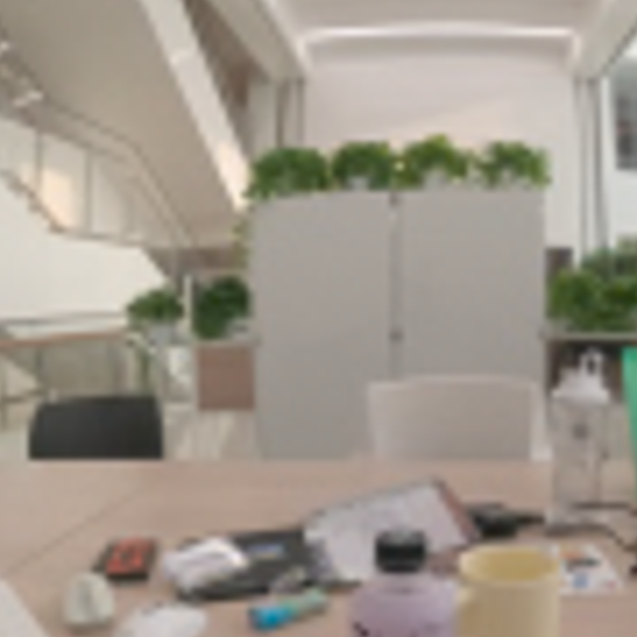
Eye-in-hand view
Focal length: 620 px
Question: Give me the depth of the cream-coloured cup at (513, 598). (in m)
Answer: Maybe 0.45 m.

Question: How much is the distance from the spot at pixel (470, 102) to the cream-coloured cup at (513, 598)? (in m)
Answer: Roughly 7.99 m in a straight line.

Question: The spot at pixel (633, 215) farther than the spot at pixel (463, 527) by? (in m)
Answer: Looks like 5.90 m.

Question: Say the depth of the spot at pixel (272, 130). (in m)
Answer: I'd estimate 8.40 m.

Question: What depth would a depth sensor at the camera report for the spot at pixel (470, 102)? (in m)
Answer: The depth is 7.61 m.

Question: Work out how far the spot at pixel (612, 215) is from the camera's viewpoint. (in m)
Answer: Roughly 6.74 m from the viewpoint.

